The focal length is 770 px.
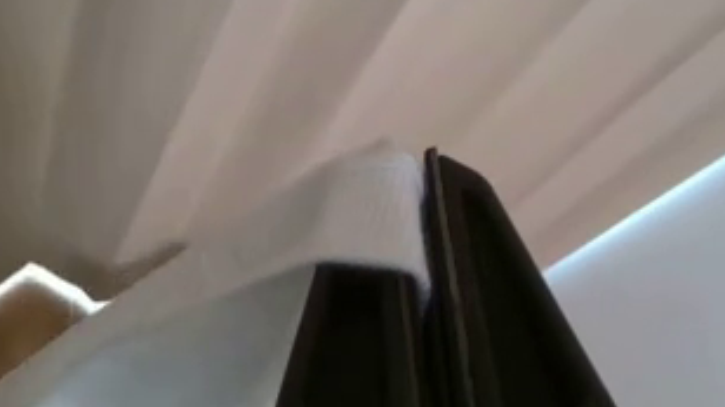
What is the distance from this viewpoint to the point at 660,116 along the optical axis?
0.998m

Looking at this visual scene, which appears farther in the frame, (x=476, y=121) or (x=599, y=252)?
(x=599, y=252)

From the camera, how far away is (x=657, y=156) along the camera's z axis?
111.1cm

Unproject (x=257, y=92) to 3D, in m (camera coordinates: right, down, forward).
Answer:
(-0.115, -0.123, 0.850)

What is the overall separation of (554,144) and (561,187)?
145 mm

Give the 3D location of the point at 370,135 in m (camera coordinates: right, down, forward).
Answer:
(0.011, -0.082, 0.922)

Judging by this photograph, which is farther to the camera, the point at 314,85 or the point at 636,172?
the point at 636,172

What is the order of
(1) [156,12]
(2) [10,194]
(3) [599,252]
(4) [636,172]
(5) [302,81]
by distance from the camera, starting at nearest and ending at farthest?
(1) [156,12]
(5) [302,81]
(2) [10,194]
(4) [636,172]
(3) [599,252]

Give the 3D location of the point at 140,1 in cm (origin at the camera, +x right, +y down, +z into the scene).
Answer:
(-20.3, -18.5, 70.1)

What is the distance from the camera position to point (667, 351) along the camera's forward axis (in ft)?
3.935

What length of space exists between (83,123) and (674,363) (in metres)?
0.924

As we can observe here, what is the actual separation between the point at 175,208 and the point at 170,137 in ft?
0.671

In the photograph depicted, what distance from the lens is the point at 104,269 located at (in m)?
1.170

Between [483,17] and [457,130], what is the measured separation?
209mm

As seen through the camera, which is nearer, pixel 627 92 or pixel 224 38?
pixel 224 38

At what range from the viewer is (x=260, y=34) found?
2.459 ft

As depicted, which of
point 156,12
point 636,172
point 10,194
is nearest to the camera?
point 156,12

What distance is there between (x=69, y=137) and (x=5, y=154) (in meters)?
0.073

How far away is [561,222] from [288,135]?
570mm

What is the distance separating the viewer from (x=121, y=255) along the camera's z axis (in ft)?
3.699

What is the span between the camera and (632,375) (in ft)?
4.125

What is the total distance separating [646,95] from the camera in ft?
3.095

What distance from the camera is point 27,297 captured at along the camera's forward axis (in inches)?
49.54
